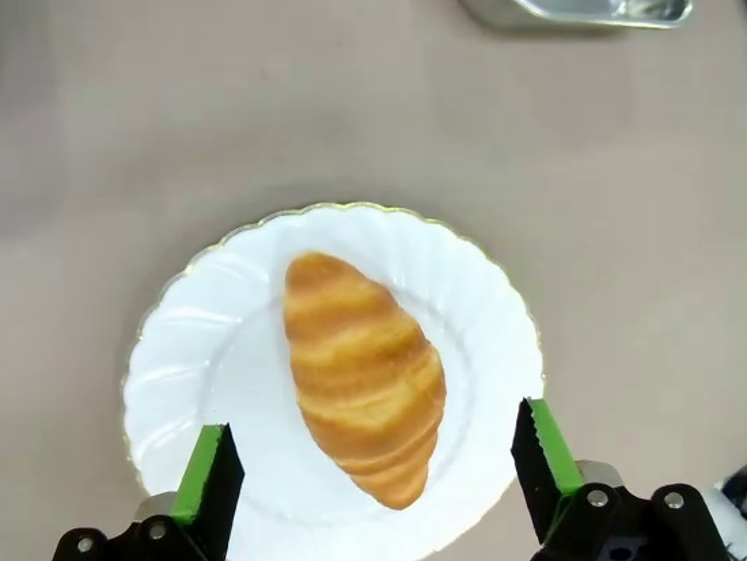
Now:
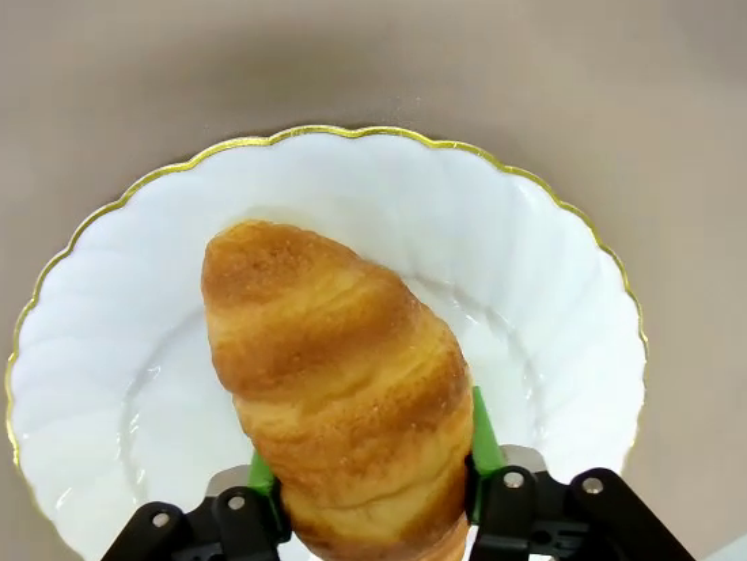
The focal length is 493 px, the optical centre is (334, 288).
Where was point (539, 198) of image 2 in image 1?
[449, 236]
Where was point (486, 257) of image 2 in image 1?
[421, 272]
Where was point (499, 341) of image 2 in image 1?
[434, 323]
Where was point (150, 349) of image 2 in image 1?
[228, 333]
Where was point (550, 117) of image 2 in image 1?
[456, 190]
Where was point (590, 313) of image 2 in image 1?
[490, 304]
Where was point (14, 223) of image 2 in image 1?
[139, 259]
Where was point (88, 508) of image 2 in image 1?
[170, 457]
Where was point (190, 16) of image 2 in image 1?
[253, 142]
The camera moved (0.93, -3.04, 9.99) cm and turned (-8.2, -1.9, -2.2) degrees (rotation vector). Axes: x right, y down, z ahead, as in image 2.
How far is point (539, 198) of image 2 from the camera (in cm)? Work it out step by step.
Same point in image 1: (449, 236)
Lens distortion: too large to triangulate
Estimated depth ≈ 12.0 cm
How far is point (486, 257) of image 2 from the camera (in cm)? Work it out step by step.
Same point in image 1: (421, 272)
Lens distortion: small
Corrected for the turn = (421, 272) rotated by (8.2, 1.9, 2.2) degrees = (441, 204)
Shift in y = 204 − 257 = -53 px
Pixels from centre = 204 − 288 = -84 px
Depth = (focal length × move down − pixels from centre × move ahead) / shift = (493 × (-3.04) − (-84) × 9.99) / (-53) = (-1498.72 − (-839.16)) / (-53) = -659.56 / (-53) = 12.4 cm
